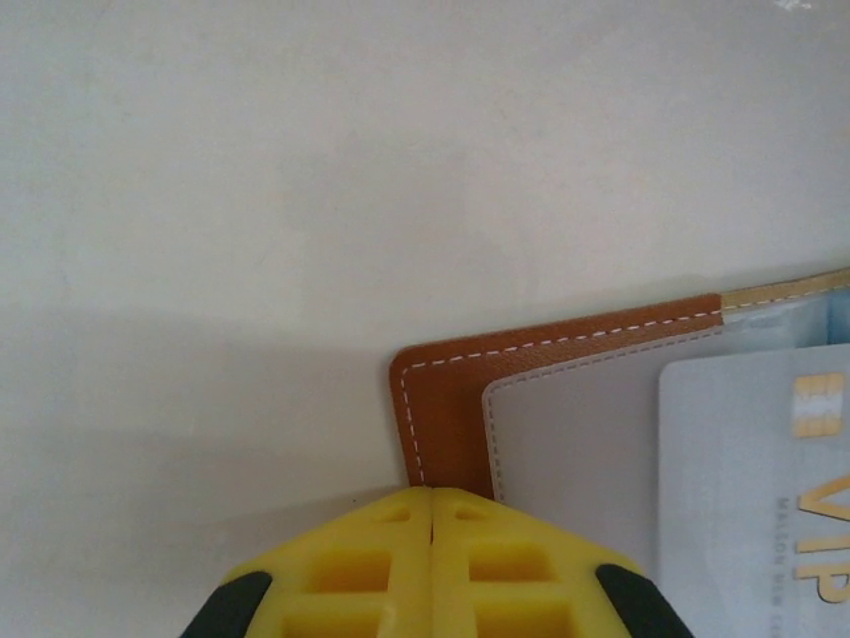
In the tool frame, the up-or-down offset from the tool line to the open card holder at <445, 399> is 0.8 in up.
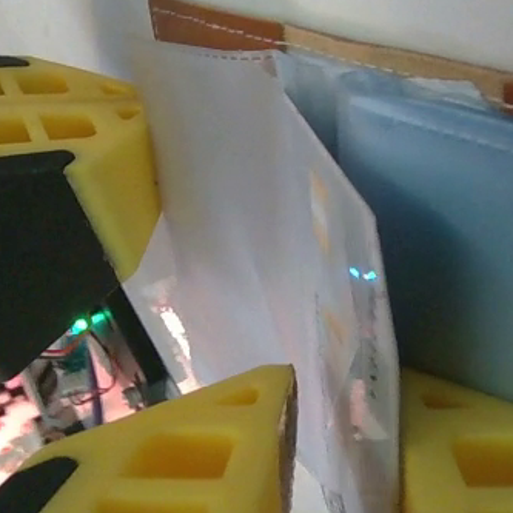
In the tool frame, the up-or-down offset from the tool line to the white card at <307, 254> is 0.5 in up.
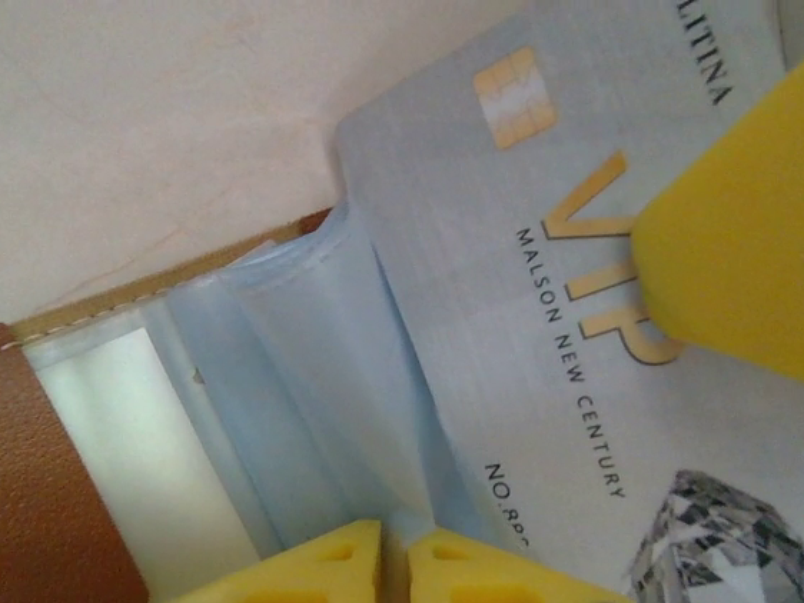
In the tool frame, the up-or-down offset from the tool line to the silver VIP credit card at <528, 329> is 1.6 in up.
